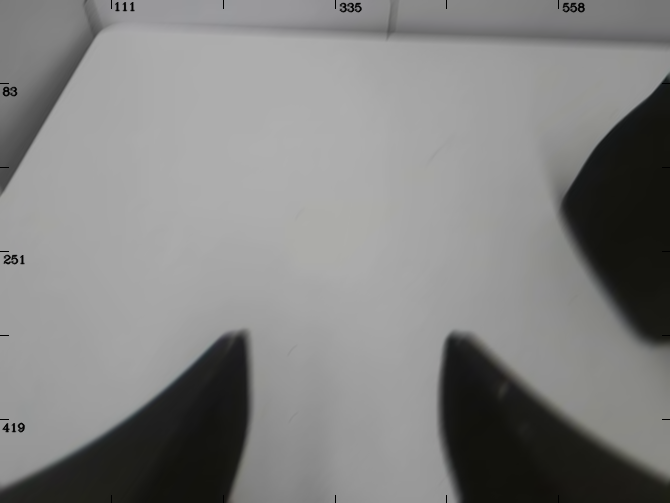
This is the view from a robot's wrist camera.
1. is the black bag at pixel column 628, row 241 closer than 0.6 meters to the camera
yes
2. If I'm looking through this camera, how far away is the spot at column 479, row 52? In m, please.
0.634
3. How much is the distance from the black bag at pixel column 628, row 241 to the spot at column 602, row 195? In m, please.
0.043
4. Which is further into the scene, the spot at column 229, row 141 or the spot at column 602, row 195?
spot at column 229, row 141
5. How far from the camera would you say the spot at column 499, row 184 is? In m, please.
0.478
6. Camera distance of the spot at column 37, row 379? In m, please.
0.334
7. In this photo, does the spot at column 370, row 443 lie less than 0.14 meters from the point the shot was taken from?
no
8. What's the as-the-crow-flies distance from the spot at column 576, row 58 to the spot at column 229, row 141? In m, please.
0.437
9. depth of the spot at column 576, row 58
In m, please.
0.634
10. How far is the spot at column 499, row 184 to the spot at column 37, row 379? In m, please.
0.398
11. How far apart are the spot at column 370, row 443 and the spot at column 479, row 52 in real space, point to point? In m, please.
0.497
